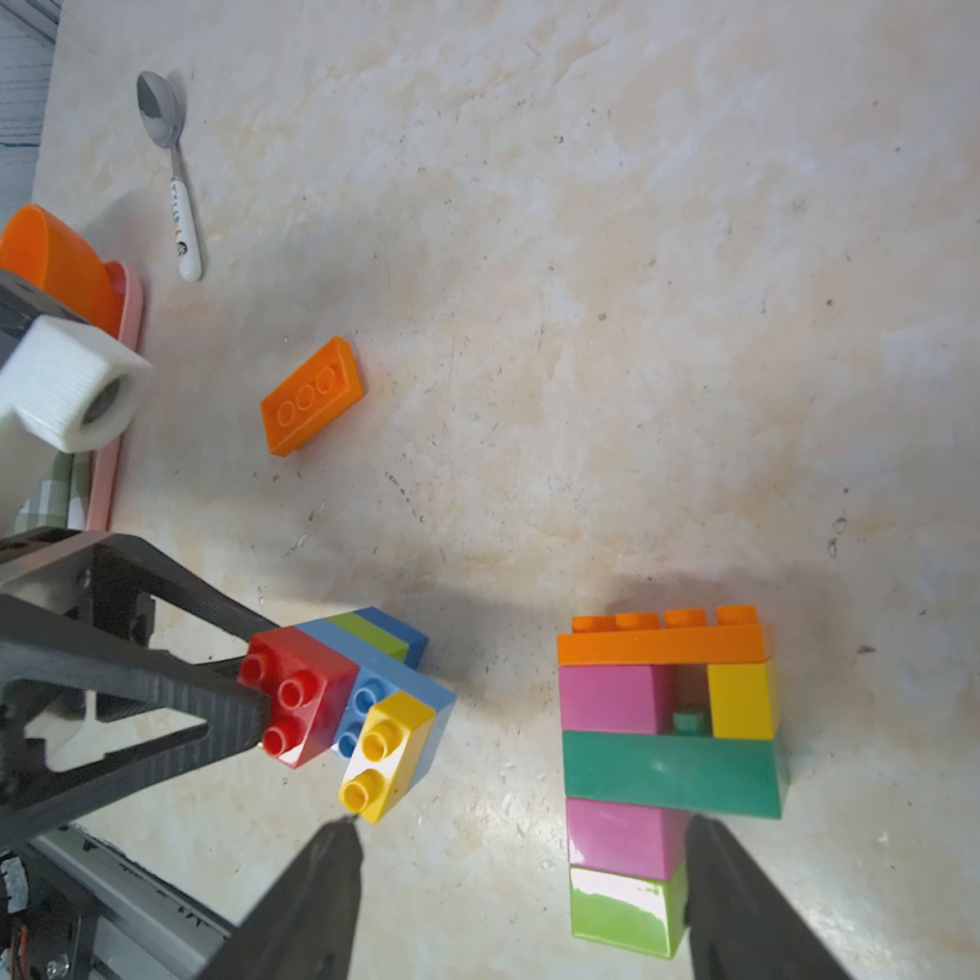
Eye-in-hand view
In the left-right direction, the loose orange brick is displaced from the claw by 4 in left.
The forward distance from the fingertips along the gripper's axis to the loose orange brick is 9 in.
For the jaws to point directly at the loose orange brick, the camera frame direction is up.
